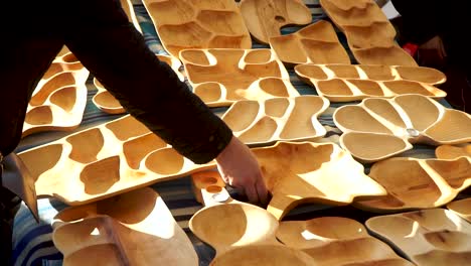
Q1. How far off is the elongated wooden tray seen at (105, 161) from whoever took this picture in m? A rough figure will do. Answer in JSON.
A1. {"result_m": 1.9}

